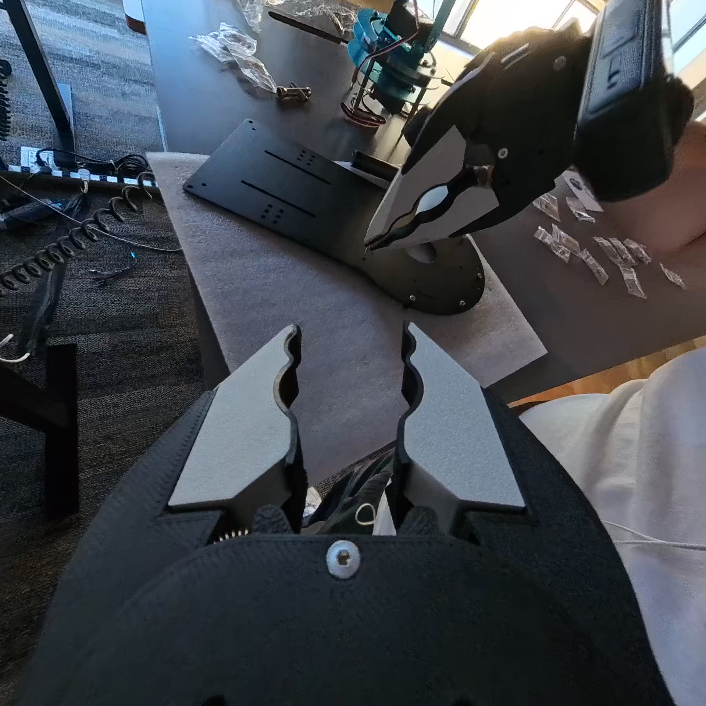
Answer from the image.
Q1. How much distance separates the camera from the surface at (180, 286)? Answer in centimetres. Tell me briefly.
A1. The surface at (180, 286) sits 129.9 cm from the camera.

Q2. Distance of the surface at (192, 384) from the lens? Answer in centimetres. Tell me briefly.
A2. The distance from the camera to the surface at (192, 384) is 115.3 cm.

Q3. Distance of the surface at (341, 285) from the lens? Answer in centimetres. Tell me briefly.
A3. In this image, the depth of the surface at (341, 285) is roughly 25.2 cm.

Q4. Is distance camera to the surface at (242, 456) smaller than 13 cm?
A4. Yes.

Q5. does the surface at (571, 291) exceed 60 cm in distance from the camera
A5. No.

